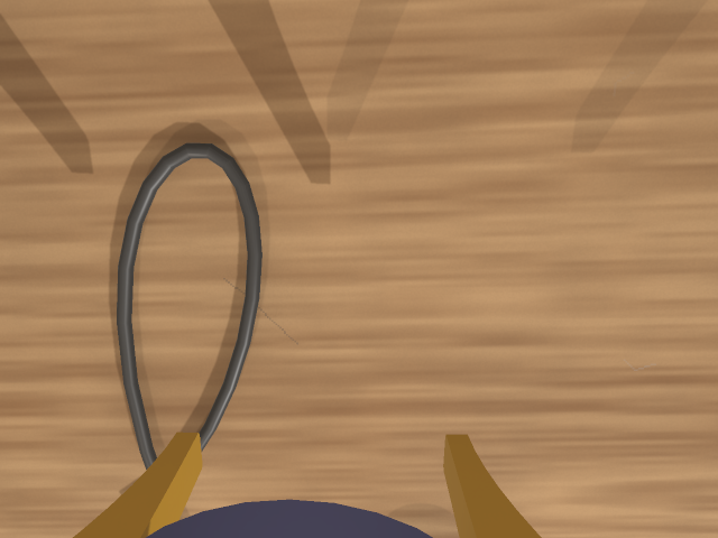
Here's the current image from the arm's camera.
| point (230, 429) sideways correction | Left 0.043 meters. |
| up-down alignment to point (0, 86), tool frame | Up 0.105 meters. |
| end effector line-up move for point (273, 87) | Left 0.018 meters; up 0.105 meters. |
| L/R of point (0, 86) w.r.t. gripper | Left. |
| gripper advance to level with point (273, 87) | 0.051 meters. |
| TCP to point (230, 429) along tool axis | 0.051 meters. |
